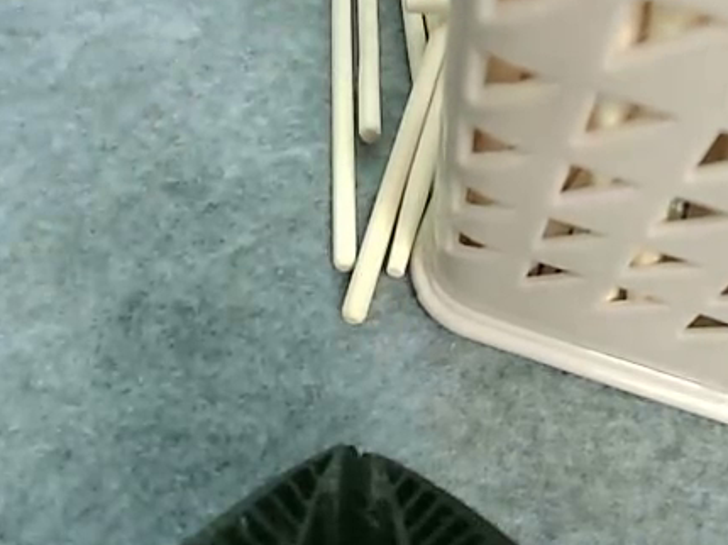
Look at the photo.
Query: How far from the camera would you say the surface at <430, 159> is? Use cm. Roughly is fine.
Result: Maybe 19 cm.
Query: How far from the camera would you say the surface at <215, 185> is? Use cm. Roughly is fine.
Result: Maybe 20 cm.
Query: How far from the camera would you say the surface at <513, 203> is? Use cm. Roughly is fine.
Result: Maybe 13 cm.
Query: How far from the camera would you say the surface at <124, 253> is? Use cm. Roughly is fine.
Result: Maybe 19 cm.
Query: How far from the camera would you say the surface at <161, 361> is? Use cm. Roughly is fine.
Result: Maybe 17 cm.
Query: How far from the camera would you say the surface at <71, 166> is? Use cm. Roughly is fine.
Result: Maybe 20 cm.
